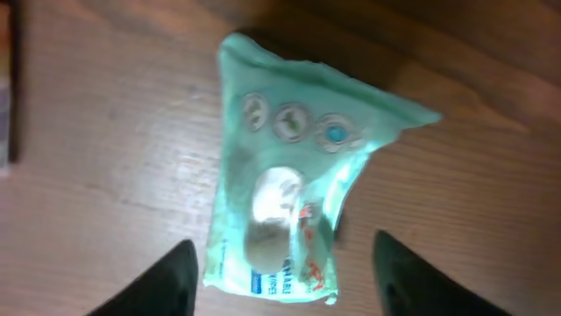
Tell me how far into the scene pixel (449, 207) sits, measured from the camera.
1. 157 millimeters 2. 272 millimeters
1. 157 millimeters

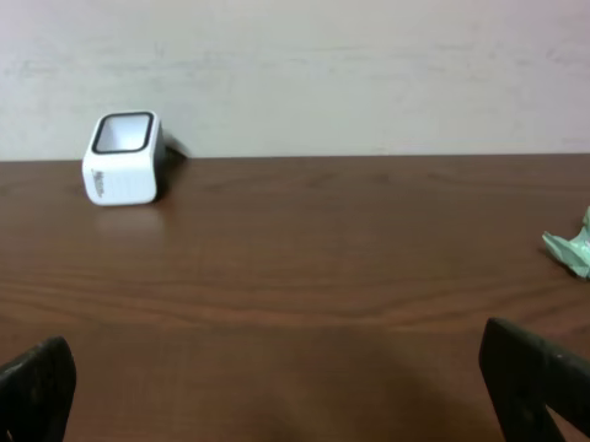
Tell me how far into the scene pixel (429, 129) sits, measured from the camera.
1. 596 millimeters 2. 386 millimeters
1. 596 millimeters

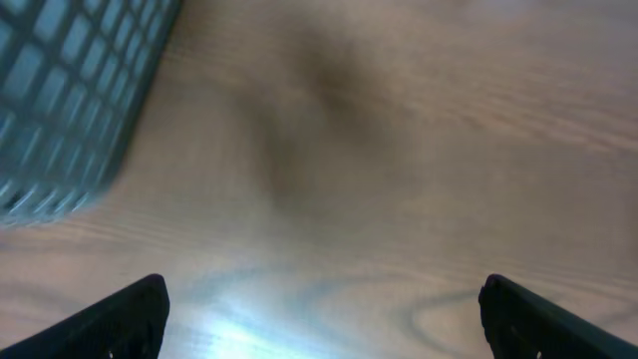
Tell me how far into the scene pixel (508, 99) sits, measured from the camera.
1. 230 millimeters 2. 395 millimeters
2. 395 millimeters

